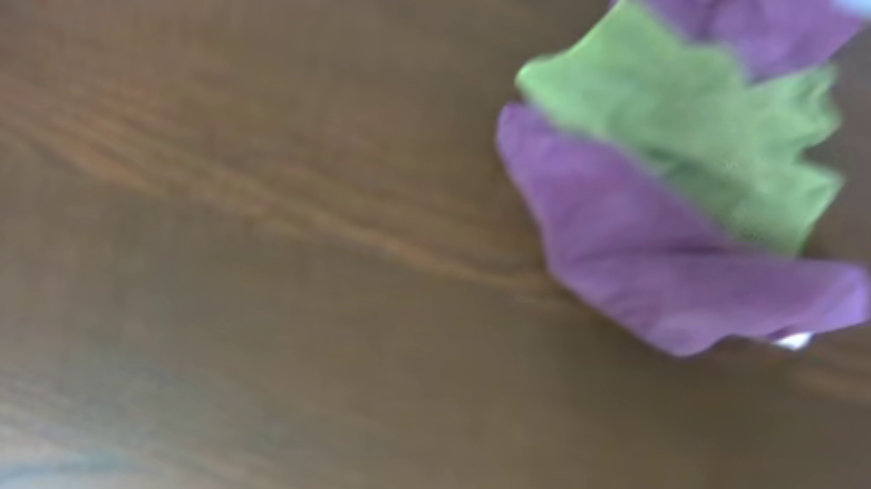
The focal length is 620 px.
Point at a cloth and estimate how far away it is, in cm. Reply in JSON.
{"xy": [689, 286], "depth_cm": 40.6}
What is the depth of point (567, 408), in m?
0.440
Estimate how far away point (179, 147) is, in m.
0.433
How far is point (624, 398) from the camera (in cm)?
44.7
